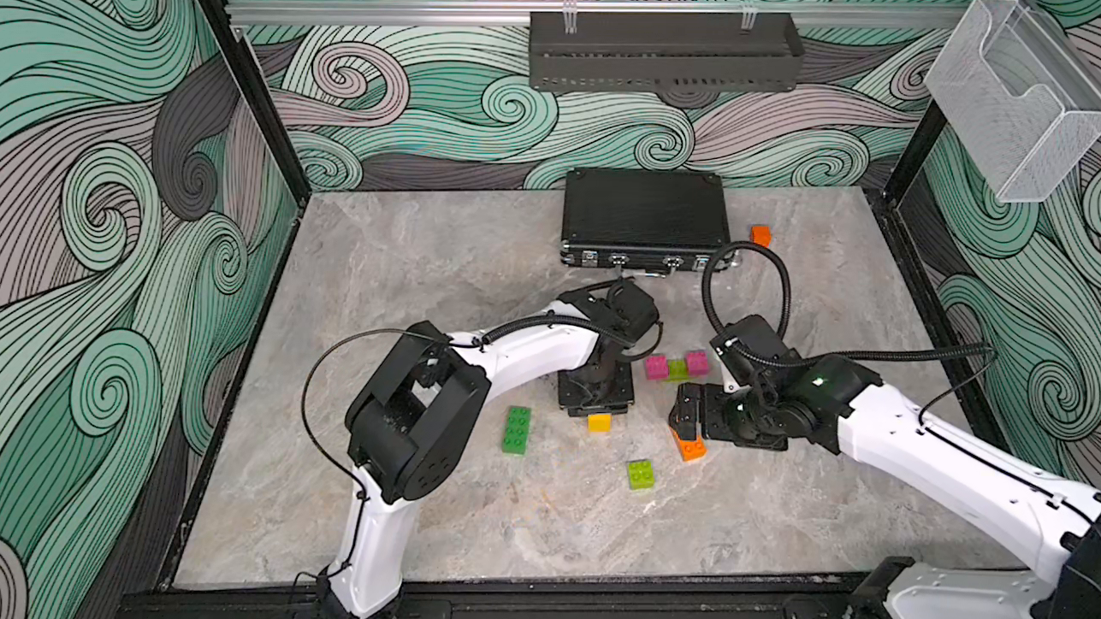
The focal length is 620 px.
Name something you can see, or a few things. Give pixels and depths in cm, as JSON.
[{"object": "dark green long lego brick", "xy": [518, 425], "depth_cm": 91.1}, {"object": "lime green small lego brick", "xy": [640, 474], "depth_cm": 86.3}]
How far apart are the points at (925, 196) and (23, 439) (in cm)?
138.2
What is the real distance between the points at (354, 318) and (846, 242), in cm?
90.0
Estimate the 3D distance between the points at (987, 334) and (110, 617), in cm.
130.2
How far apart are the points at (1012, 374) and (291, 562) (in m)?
1.07
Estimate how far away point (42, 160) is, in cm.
66.3
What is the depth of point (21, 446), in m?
0.64
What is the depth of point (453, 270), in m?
1.12
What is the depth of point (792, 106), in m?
1.13
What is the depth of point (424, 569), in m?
0.80
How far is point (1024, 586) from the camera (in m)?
0.51
